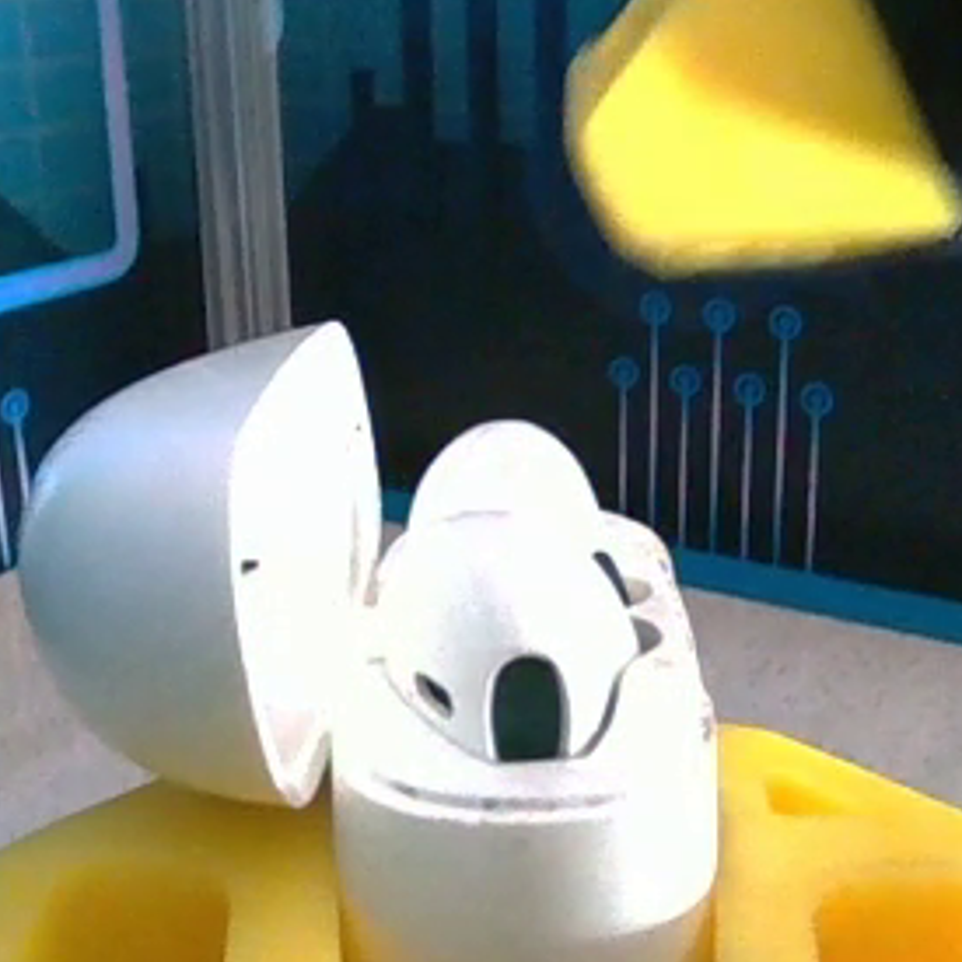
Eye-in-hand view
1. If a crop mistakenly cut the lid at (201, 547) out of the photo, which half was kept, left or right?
Right.
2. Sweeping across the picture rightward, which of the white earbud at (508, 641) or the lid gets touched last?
The white earbud.
